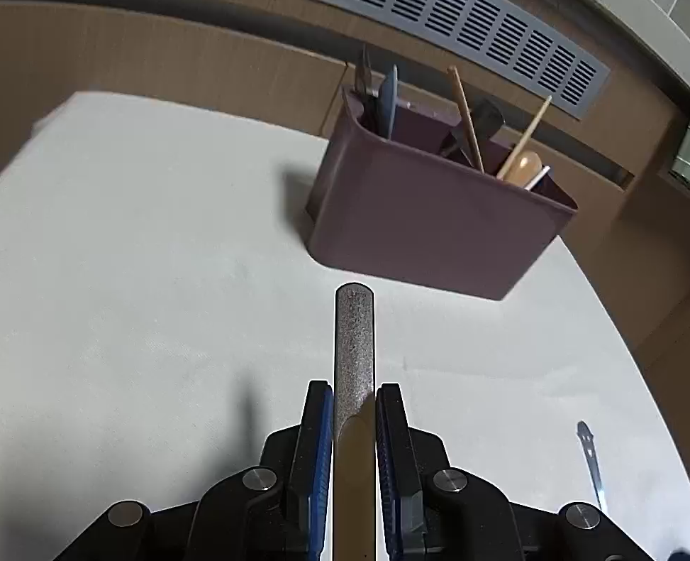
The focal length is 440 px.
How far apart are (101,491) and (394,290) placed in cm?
23.5

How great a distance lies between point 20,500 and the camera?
12.8 centimetres

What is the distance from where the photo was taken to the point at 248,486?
7.8 centimetres

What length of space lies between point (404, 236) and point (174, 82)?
292mm

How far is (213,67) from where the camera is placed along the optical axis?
387 millimetres

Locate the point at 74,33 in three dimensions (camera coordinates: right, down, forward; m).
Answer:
(-0.277, -0.251, 0.328)

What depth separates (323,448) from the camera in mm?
95

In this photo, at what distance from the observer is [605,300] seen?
71.3 cm

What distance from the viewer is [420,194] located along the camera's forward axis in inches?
10.63

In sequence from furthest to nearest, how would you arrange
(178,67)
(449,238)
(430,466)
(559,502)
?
(178,67) → (449,238) → (559,502) → (430,466)

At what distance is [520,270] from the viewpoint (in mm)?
335

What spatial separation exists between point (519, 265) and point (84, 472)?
32.4cm

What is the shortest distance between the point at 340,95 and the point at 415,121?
0.485 feet

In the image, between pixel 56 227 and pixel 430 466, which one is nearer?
pixel 430 466

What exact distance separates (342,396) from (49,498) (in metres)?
0.137

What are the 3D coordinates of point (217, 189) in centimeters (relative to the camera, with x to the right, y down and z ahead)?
(-10.0, -7.1, 32.6)

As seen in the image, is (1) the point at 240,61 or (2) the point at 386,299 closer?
(2) the point at 386,299

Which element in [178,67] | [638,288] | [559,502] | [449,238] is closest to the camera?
[559,502]

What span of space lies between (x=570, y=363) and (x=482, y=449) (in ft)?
0.488

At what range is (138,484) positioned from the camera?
0.159 m

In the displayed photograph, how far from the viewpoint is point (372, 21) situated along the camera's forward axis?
14.74 inches

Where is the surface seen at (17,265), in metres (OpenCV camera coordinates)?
(-0.196, -0.009, 0.207)

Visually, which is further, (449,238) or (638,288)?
(638,288)
